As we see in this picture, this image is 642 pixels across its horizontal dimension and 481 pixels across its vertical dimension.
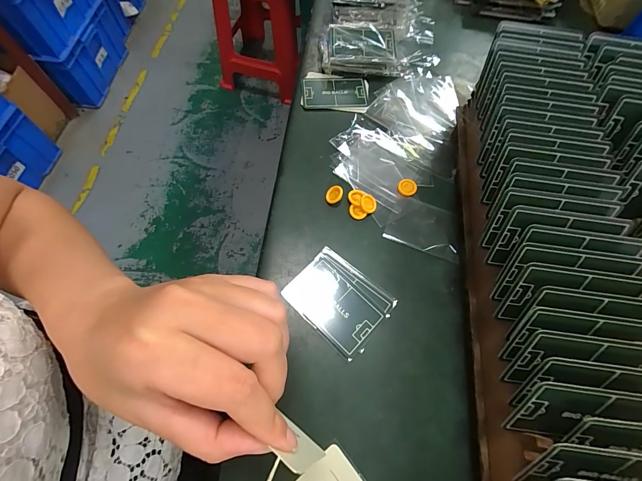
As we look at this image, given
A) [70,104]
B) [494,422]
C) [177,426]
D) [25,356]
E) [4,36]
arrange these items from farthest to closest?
[70,104], [4,36], [494,422], [25,356], [177,426]

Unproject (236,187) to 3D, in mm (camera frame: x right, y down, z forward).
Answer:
(-339, -214, 1216)

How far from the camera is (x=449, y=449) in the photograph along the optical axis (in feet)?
0.80

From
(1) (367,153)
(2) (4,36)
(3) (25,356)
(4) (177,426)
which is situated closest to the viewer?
(4) (177,426)

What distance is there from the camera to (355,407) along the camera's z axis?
256 mm

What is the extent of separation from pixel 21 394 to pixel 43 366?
2.1cm

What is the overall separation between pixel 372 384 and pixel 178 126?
1.43 meters

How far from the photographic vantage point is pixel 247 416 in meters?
0.13

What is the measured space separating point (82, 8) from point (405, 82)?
157.1cm

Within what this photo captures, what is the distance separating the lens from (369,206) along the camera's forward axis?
32.6 cm

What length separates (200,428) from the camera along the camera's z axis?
5.70 inches

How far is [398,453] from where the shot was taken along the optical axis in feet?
0.79

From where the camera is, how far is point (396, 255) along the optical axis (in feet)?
1.04

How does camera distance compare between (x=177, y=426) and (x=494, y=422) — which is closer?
(x=177, y=426)

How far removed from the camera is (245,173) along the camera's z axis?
123.6 cm

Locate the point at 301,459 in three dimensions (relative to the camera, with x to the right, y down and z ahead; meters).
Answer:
(-0.015, 0.174, 0.240)

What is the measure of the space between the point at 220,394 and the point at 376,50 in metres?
0.43

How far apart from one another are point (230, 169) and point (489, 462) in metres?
1.22

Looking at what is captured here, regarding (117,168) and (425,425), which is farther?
(117,168)

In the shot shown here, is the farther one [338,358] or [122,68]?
[122,68]

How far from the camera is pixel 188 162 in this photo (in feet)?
4.13

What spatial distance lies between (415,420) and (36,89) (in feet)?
5.53

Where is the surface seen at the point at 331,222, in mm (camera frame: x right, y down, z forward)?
(11, -20, 329)
